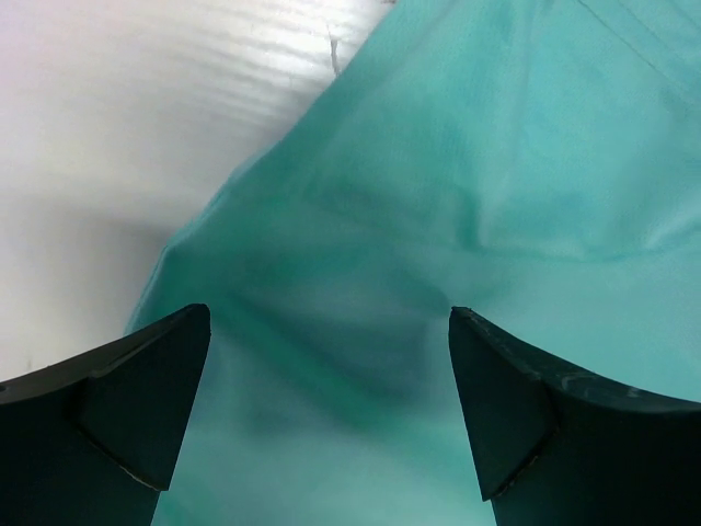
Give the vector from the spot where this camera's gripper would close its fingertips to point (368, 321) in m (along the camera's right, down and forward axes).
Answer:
(0.015, 0.004, 0.016)

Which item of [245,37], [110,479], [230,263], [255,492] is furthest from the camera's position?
[255,492]

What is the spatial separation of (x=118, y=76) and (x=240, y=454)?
152 millimetres

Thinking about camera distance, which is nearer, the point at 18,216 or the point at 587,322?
the point at 18,216

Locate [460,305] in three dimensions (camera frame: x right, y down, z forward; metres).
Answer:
(0.046, 0.015, 0.167)

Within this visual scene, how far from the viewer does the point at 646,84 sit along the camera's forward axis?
14.6 cm

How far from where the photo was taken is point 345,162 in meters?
0.147

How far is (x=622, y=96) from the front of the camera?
0.147 m

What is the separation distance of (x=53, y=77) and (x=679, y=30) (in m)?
0.206

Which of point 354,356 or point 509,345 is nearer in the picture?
point 509,345

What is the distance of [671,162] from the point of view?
6.04 inches

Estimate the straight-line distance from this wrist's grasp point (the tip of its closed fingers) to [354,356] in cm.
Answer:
3.0

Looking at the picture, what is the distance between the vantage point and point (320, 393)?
0.576ft

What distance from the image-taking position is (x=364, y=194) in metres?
0.151

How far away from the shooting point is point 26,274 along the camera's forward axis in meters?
0.156

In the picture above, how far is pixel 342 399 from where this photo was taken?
0.580ft

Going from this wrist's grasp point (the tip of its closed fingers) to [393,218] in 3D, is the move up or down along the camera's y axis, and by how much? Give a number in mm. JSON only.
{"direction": "up", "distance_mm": 34}

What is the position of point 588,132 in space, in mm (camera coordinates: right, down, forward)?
(86, -47, 149)

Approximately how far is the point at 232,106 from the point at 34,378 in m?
0.098

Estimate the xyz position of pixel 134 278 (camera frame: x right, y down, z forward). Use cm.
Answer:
(-7.7, 0.4, 15.8)

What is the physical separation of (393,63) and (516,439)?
115 millimetres

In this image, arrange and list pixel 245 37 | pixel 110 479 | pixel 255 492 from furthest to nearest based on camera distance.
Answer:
pixel 255 492
pixel 245 37
pixel 110 479

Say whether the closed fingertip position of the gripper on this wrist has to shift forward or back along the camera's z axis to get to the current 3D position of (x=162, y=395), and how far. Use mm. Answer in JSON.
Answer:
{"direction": "back", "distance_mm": 37}

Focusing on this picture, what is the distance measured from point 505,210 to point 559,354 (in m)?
0.068

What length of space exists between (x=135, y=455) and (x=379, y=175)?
0.357 ft

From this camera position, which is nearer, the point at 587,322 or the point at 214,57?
the point at 214,57

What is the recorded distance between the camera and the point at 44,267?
15.5cm
